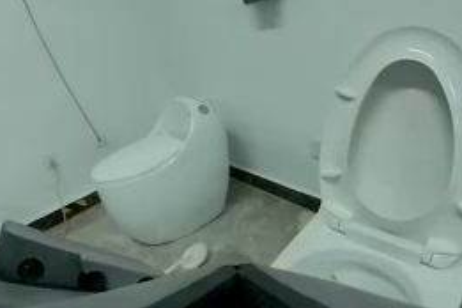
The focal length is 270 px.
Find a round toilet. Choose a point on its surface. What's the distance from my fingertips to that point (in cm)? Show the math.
Where the fingertips would meet: at (224, 260), depth ≈ 10.7 cm
Round toilet: at (165, 174), depth ≈ 110.6 cm
Ahead = object depth - fingertip depth = 110.6 - 10.7 = 99.9 cm
Right of the fingertips ≈ -31.5 cm
Down from the fingertips ≈ 11.5 cm
Distance = √(ahead² + right² + down²) = √(99.9² + (-31.5)² + 11.5²) = 105.4 cm
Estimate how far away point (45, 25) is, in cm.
134.6
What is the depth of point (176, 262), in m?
1.07
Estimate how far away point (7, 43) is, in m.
1.23
